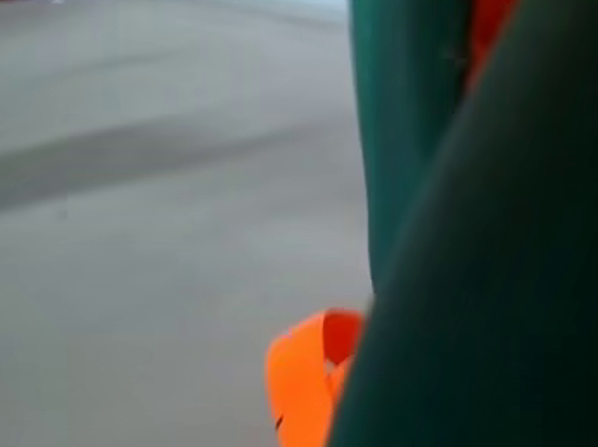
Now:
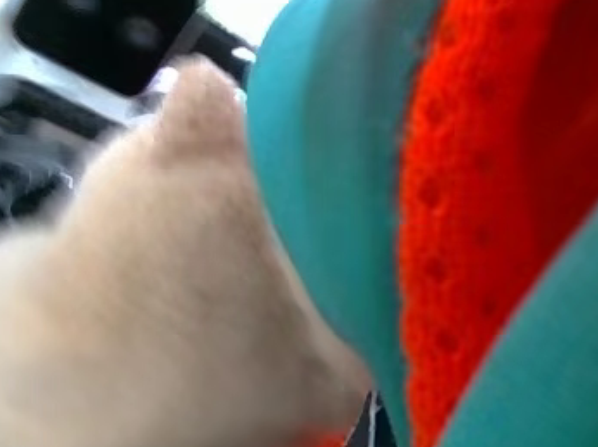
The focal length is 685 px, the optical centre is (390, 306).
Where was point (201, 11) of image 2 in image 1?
out of view
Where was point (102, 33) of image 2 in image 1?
out of view
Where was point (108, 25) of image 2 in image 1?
out of view
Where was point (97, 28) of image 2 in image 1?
out of view
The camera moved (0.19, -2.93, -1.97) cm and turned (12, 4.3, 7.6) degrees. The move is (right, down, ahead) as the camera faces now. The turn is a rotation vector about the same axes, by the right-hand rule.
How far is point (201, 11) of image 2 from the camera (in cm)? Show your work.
Match in image 1: out of view, so can't triangulate
Estimated depth: about 19.4 cm
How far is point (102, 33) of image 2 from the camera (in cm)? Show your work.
Match in image 1: out of view, so can't triangulate
Estimated depth: about 18.5 cm
